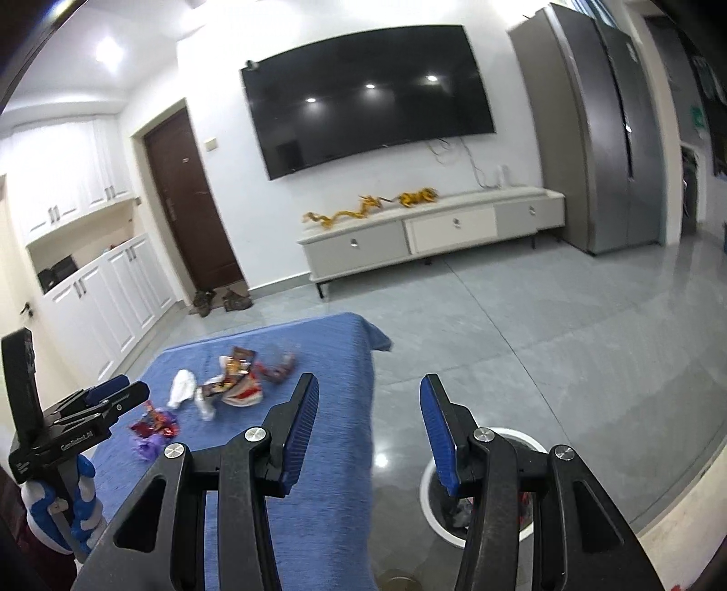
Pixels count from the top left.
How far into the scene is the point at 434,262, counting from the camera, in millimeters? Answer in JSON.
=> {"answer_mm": 1850}
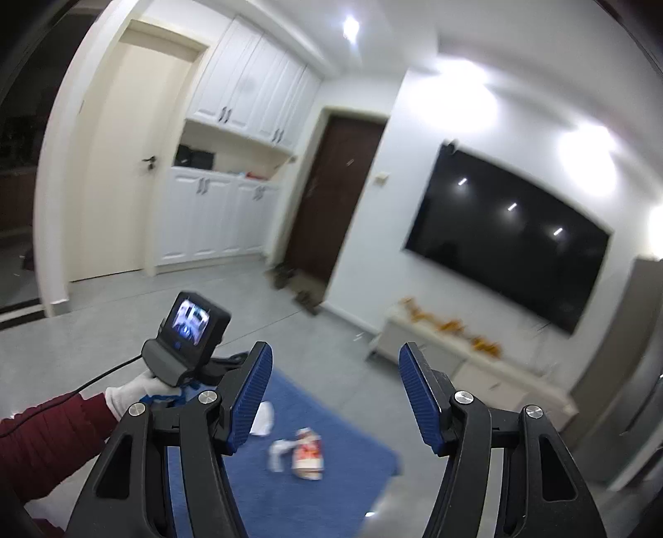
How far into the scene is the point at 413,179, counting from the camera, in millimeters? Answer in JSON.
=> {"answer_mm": 1771}
